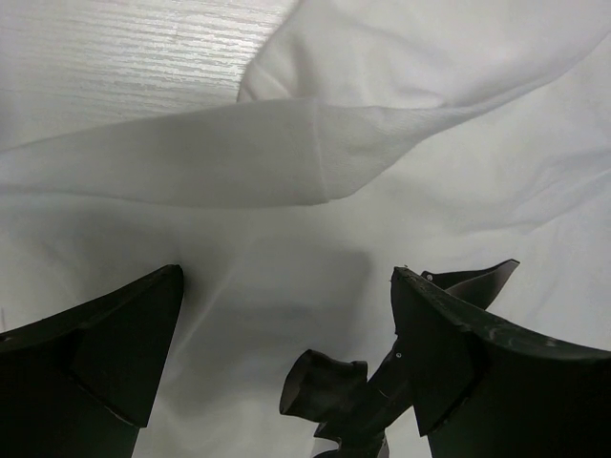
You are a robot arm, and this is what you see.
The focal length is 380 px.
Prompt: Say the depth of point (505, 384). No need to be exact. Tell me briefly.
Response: 0.07 m, roughly.

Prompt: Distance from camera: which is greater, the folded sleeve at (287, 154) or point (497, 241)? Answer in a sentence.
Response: That's point (497, 241).

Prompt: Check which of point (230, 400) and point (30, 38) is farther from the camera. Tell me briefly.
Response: Point (230, 400), by depth.

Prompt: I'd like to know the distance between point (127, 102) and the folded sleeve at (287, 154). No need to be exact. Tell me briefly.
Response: About 0.06 m.

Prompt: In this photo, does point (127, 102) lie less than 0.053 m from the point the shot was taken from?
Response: no

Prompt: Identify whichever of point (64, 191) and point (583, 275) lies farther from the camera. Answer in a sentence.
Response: The farther one is point (583, 275).

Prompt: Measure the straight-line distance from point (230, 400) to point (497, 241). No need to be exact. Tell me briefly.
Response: Just about 0.15 m.

